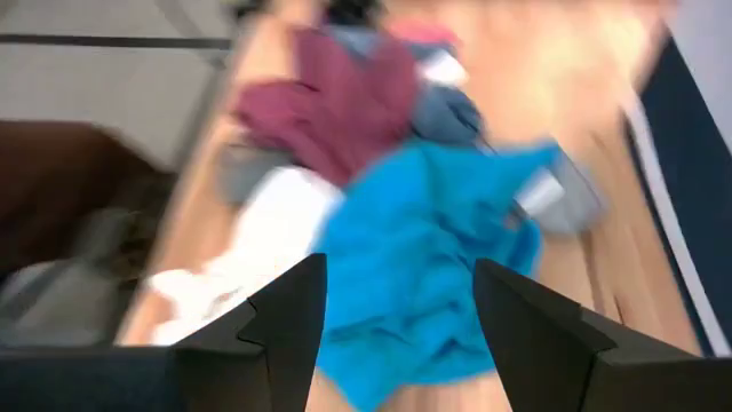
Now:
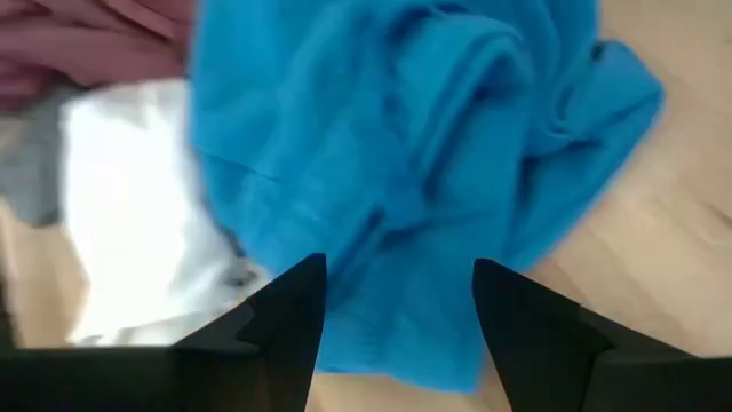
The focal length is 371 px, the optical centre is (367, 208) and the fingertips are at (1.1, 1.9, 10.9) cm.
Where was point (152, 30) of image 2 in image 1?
[342, 162]
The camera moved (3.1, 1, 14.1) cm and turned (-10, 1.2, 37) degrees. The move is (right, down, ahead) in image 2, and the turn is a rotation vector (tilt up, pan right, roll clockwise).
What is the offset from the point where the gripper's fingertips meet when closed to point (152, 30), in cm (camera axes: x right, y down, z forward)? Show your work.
Match in image 1: (342, 162)
Lens distortion: small
Without the rotation = (342, 162) rotated by (10, -1.2, -37) degrees = (290, 127)
Disparity in x = 290 - 152 = 138 px
Pixels from centre = 290 - 367 = -77 px
Depth = (focal length * move right - pixels from centre * move ahead) / disparity = (371 * 3.1 - (-77) * 14.1) / 138 = (1150.1 - (-1085.7)) / 138 = 2235.8 / 138 = 16.2 cm
Right of the camera ≈ -9.5 cm
Down from the camera ≈ -7.9 cm
Offset = (right, down, depth) - fingertips = (-9.5, -7.9, 16.2) - (1.1, 1.9, 10.9) = (-10.6, -9.8, 5.3) cm
Between the fingers? no
